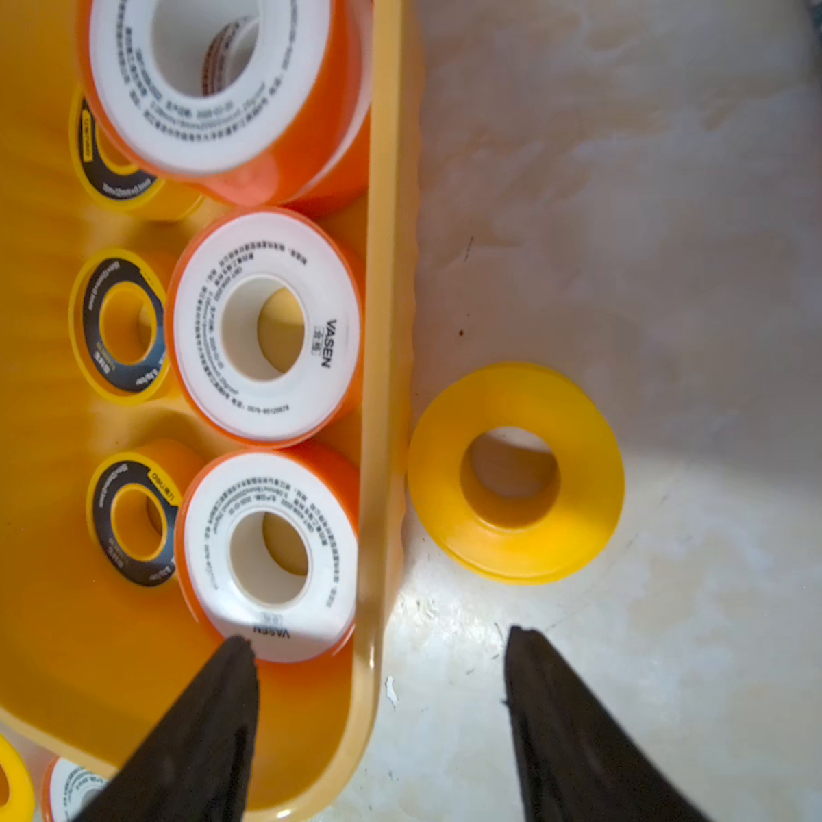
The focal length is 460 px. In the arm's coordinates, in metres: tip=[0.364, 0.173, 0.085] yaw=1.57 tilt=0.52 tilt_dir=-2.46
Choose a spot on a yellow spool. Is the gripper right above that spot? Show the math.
Yellow spool: pixel (531, 540)
Where the gripper would land: (455, 538)
Error right in the image ≈ 0.026 m
Error up in the image ≈ 0.011 m
Image right, in the arm's axes = (cos(yaw), sin(yaw)) = (cos(1.57), sin(1.57)) = (0.001, 1.000)
Image up, in the arm's axes = (-sin(yaw), cos(yaw)) = (-1.000, 0.001)
Move = error right × image right + error up × image up = 0.026 × (0.001, 1.000) + 0.011 × (-1.000, 0.001) = (-0.011, 0.026) m
Target = tip + move = (0.364, 0.173) + (-0.011, 0.026) = (0.353, 0.199) m
Distance to move = √((-0.011)² + 0.026²) = 0.028 m
Lined up (within 0.02 m)? 0.028 ≥ 0.02, so no
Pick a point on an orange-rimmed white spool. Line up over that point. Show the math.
Orange-rimmed white spool: pixel (248, 141)
Where the gripper would land: (455, 538)
Error right in the image ≈ -0.043 m
Error up in the image ≈ 0.109 m
Image right, in the arm's axes = (cos(yaw), sin(yaw)) = (cos(1.57), sin(1.57)) = (0.001, 1.000)
Image up, in the arm's axes = (-sin(yaw), cos(yaw)) = (-1.000, 0.001)
Move = error right × image right + error up × image up = -0.043 × (0.001, 1.000) + 0.109 × (-1.000, 0.001) = (-0.109, -0.043) m
Target = tip + move = (0.364, 0.173) + (-0.109, -0.043) = (0.255, 0.130) m
Distance to move = √((-0.109)² + (-0.043)²) = 0.117 m
Lined up before the move (within 0.02 m)? 0.117 ≥ 0.02, so no
